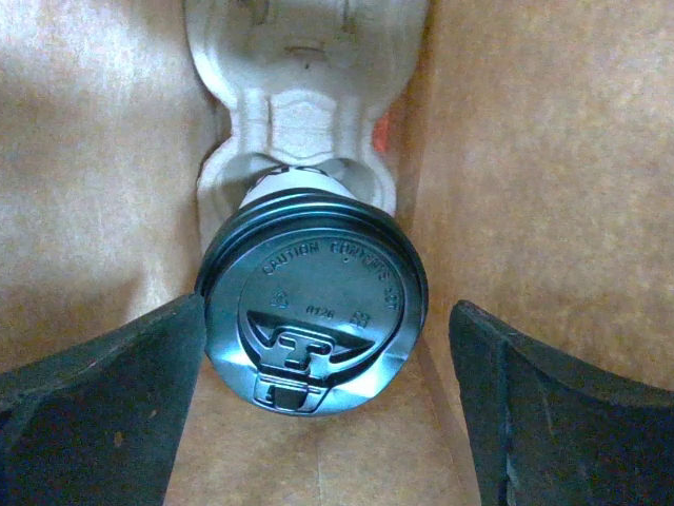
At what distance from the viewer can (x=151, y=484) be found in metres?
0.11

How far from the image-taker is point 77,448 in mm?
81

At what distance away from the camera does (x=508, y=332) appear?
0.351ft

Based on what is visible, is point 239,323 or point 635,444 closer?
point 635,444

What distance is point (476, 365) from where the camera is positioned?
4.62 inches

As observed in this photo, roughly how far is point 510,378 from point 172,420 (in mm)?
88

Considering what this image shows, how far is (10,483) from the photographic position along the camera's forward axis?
65 mm

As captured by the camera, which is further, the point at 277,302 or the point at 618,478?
the point at 277,302

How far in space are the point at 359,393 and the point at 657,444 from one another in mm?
117

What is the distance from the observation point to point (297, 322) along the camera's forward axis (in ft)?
0.50

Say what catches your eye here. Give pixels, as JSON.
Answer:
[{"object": "black-lidded white paper cup", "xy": [311, 300]}]

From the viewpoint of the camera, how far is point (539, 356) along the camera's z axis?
91 mm

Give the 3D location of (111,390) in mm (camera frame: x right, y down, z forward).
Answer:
(-45, 28, 91)

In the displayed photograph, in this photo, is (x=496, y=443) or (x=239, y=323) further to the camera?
(x=239, y=323)

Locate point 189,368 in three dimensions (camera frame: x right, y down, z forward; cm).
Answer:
(-4.4, 3.4, 13.5)

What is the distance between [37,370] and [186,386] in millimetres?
51

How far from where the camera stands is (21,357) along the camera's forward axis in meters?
0.12
